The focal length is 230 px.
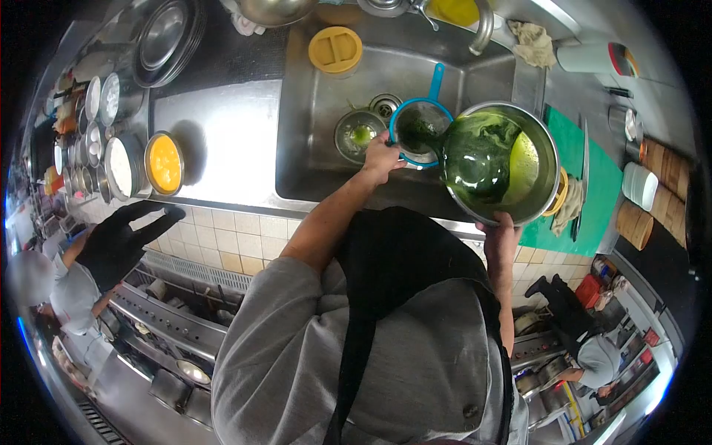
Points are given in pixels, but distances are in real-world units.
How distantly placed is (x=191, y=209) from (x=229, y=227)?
428 mm

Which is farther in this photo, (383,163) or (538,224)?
(538,224)

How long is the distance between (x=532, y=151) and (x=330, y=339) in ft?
1.761

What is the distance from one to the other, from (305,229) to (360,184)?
14.1cm

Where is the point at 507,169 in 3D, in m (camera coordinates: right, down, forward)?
(0.344, -0.119, 0.436)

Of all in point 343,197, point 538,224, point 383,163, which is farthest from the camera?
point 538,224

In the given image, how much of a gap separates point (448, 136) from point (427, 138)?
189 mm

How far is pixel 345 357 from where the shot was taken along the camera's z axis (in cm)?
15.8

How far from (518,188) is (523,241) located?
0.636 feet

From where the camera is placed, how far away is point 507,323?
345mm

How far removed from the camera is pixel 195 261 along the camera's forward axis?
191.6 centimetres

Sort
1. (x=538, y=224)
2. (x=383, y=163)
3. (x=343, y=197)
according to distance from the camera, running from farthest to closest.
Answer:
(x=538, y=224)
(x=383, y=163)
(x=343, y=197)

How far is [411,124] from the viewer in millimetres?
585

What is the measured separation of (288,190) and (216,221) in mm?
1514

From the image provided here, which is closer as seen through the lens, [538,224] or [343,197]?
[343,197]

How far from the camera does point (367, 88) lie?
66.1 centimetres

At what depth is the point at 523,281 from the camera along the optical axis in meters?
2.024

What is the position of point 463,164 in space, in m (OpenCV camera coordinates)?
(0.220, -0.120, 0.431)

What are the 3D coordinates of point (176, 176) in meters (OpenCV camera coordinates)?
(-0.427, -0.107, 0.405)

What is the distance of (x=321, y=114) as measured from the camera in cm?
70.1

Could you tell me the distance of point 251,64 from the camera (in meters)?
0.358

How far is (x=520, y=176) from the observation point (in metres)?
0.424
